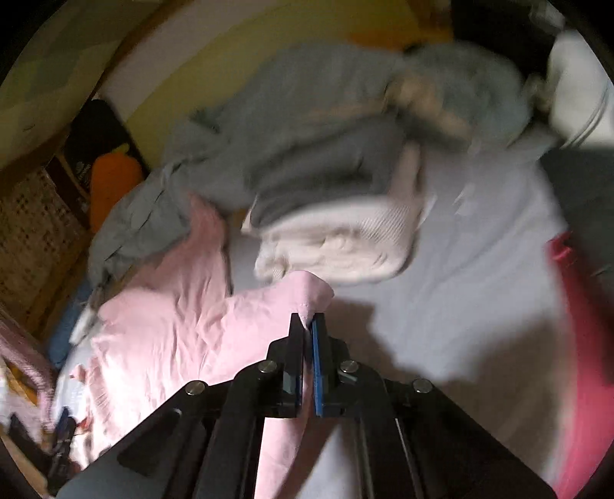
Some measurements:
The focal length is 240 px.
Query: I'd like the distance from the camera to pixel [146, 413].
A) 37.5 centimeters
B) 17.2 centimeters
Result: B
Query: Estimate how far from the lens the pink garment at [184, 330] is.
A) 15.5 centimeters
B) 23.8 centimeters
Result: B
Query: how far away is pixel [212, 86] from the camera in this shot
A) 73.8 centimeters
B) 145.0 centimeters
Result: A
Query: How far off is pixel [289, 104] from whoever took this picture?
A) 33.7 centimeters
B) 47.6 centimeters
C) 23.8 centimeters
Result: B
